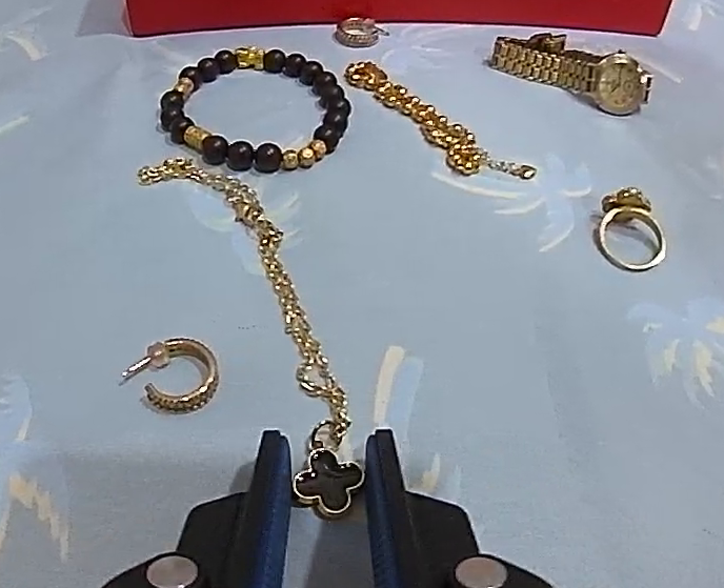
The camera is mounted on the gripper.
How far off is the clover pendant at (326, 485) from whoever took this picture?
12.6 centimeters.

Work out how far the spot at pixel (587, 360) is from the camera's viewpoint.
15.0 centimeters.

depth of the spot at pixel (560, 367) relative to the spot at pixel (108, 530), how much more
3.2 centimeters.

